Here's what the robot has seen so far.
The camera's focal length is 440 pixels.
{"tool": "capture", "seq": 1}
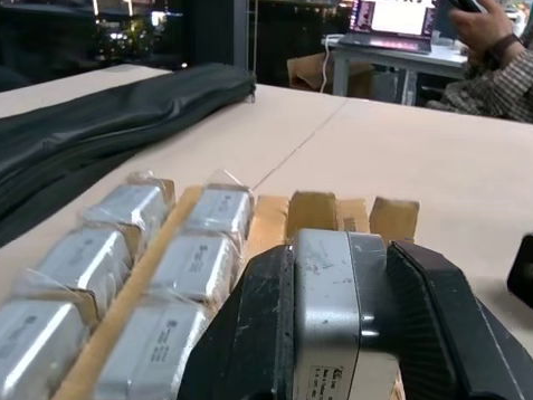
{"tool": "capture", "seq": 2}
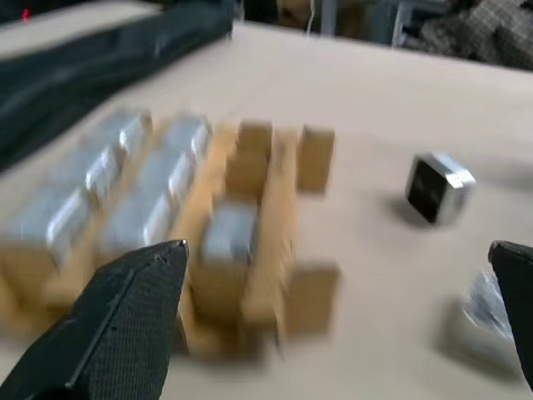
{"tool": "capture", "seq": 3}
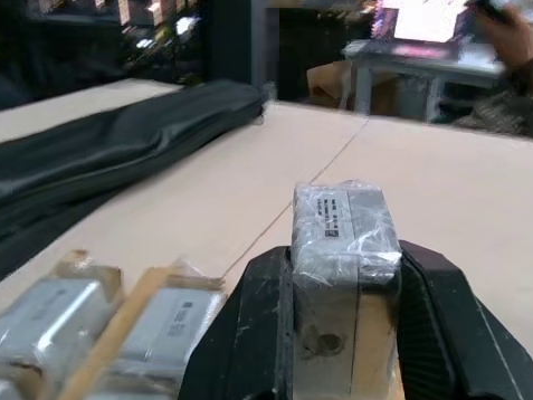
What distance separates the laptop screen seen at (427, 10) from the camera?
~1295 millimetres
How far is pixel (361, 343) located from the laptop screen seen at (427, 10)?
~1418 millimetres
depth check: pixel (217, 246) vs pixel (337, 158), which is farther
pixel (337, 158)
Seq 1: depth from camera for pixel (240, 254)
~197 millimetres
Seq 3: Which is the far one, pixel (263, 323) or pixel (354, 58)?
pixel (354, 58)
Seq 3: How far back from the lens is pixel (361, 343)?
~89 millimetres
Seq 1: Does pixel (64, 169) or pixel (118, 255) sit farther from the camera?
pixel (64, 169)
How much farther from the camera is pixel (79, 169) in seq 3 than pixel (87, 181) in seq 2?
47 millimetres
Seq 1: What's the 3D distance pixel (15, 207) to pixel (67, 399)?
~176 millimetres
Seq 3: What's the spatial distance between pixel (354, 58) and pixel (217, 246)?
~1135 millimetres
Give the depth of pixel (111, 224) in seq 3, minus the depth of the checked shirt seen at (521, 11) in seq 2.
-510 millimetres
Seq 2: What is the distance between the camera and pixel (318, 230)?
~293 millimetres
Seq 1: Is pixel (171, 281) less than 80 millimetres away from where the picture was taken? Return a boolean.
false
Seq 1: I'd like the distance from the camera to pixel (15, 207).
~269 millimetres
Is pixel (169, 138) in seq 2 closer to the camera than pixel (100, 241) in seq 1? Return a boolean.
false
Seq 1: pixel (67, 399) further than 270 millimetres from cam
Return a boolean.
false
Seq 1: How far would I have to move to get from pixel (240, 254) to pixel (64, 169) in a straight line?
~178 millimetres
